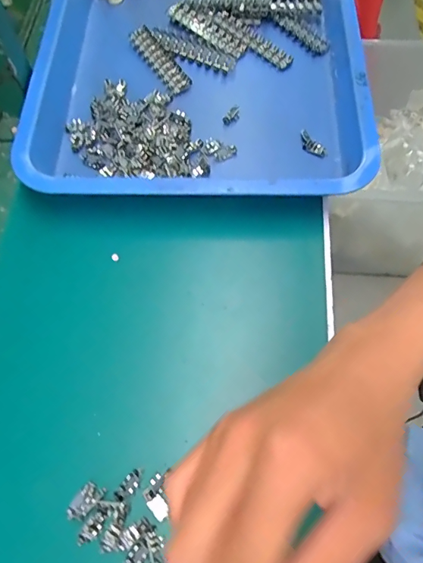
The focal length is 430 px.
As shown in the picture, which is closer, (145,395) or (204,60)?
(145,395)

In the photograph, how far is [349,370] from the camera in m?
0.202

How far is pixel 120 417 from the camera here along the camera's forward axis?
17.35 inches

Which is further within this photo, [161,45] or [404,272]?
[404,272]

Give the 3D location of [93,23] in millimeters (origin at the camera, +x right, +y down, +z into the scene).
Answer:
(-144, -316, 568)

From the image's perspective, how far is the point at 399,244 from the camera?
105.5cm

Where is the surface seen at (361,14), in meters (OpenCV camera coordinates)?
(0.482, -0.844, 1.399)

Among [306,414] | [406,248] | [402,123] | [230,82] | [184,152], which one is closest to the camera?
[306,414]

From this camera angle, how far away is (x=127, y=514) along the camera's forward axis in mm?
302

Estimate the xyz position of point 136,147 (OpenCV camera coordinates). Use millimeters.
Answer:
(-74, -132, 446)

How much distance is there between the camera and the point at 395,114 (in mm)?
1220

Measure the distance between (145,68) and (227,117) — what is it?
0.392 ft

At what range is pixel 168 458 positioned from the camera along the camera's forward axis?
0.448 m

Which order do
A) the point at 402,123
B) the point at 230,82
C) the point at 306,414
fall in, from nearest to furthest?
1. the point at 306,414
2. the point at 230,82
3. the point at 402,123

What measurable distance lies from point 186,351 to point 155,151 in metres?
0.213

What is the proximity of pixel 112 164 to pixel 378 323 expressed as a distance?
31.7 centimetres

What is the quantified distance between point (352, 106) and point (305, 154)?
0.069 meters

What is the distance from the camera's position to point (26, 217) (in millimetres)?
434

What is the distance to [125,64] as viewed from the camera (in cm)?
51.6

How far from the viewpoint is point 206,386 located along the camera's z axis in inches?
18.91

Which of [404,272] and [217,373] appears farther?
[404,272]

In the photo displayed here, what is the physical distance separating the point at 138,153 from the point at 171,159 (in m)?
0.034

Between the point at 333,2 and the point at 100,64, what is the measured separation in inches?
11.30
